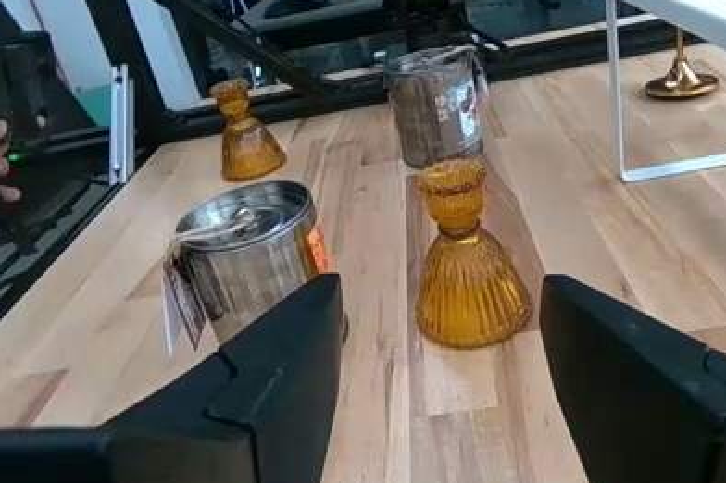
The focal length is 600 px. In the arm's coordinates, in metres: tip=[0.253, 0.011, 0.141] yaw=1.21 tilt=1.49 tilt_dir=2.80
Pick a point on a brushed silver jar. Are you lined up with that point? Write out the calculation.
Brushed silver jar: at (245, 252)
Where the gripper would land, going straight down: below the picture
Error right in the picture ≈ -0.105 m
Error up in the picture ≈ 0.174 m
Picture right, in the arm's axes = (cos(yaw), sin(yaw)) = (cos(1.21), sin(1.21)) = (0.353, 0.936)
Picture up, in the arm's axes = (-sin(yaw), cos(yaw)) = (-0.936, 0.353)
Move = error right · picture right + error up · picture up = -0.105 · (0.353, 0.936) + 0.174 · (-0.936, 0.353) = (-0.200, -0.037) m
Goal = tip + move = (0.253, 0.011) + (-0.200, -0.037) = (0.053, -0.026) m
Length of the move = √((-0.200)² + (-0.037)²) = 0.203 m
Lined up (within 0.02 m)? 0.203 ≥ 0.02, so no
